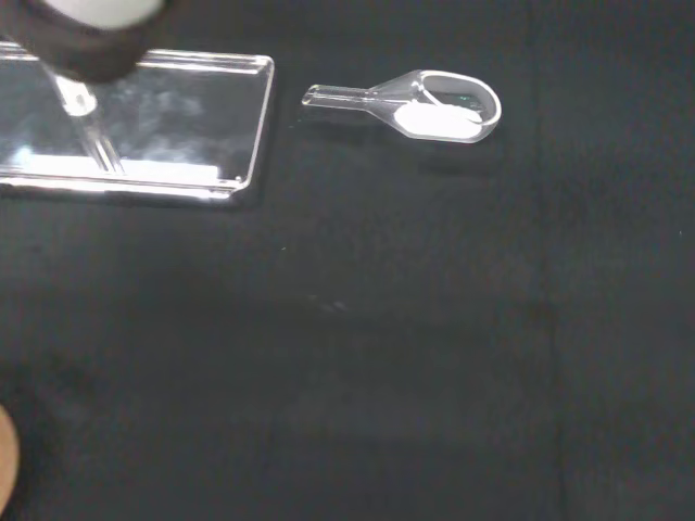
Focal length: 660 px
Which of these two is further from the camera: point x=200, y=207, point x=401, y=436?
point x=200, y=207
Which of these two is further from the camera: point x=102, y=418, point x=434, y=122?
point x=434, y=122
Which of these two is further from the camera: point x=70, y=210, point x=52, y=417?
point x=70, y=210
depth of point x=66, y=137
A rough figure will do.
roughly 0.37 metres
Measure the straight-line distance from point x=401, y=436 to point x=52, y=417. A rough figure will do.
roughly 0.15 metres
